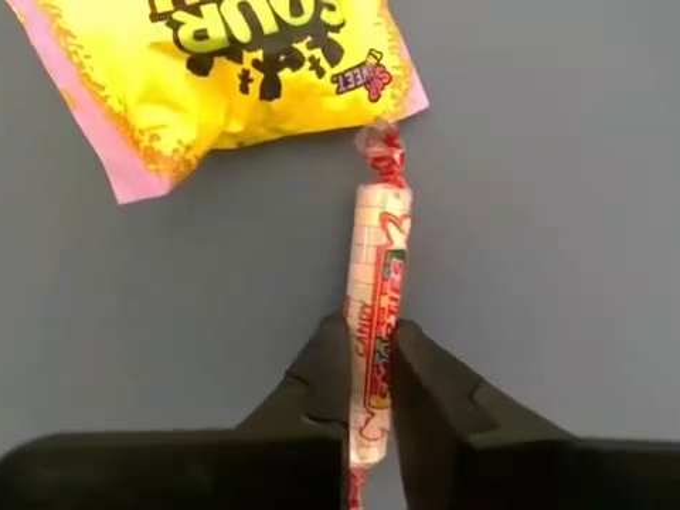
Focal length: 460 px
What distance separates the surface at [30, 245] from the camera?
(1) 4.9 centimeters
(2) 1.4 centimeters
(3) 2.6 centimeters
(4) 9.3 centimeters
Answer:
4
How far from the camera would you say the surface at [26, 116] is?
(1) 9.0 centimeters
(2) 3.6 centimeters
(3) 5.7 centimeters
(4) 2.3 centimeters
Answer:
1
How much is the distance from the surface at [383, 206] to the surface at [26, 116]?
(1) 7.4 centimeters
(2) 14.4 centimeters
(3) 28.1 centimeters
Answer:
1
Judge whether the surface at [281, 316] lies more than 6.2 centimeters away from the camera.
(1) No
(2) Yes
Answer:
2
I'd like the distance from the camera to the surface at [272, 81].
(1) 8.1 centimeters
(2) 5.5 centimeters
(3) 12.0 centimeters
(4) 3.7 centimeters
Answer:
1
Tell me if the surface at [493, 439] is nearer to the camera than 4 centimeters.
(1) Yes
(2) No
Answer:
2
